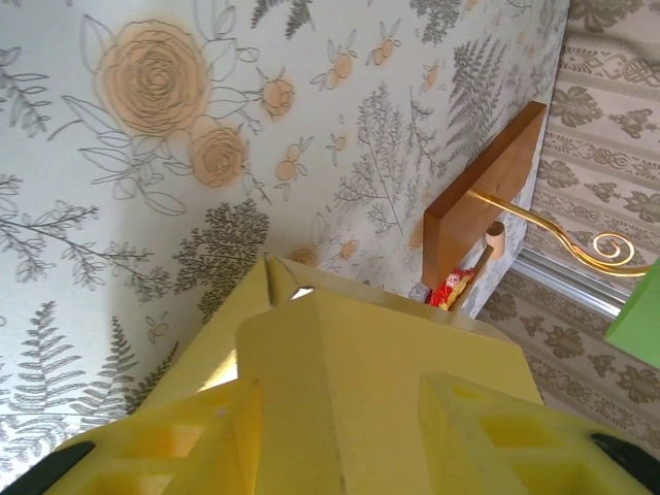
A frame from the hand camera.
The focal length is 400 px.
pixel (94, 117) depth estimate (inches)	5
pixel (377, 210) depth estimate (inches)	12
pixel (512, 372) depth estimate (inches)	10
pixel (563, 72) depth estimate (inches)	19
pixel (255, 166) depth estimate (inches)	8
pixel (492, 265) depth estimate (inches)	28
